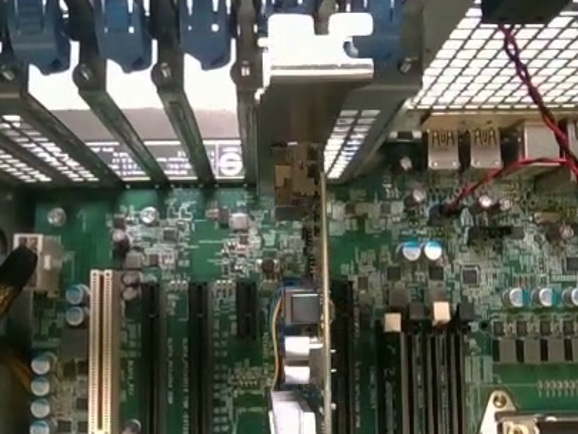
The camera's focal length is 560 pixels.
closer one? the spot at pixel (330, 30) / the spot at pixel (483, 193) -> The spot at pixel (330, 30)
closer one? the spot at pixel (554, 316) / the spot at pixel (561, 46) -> The spot at pixel (561, 46)
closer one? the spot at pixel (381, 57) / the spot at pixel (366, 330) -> The spot at pixel (381, 57)
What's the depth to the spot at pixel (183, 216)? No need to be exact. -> 25 centimetres
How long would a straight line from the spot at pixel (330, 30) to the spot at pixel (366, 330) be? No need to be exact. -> 15 centimetres
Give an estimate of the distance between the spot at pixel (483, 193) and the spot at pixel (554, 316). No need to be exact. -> 6 centimetres
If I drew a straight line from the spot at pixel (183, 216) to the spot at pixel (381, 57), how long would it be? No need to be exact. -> 13 centimetres
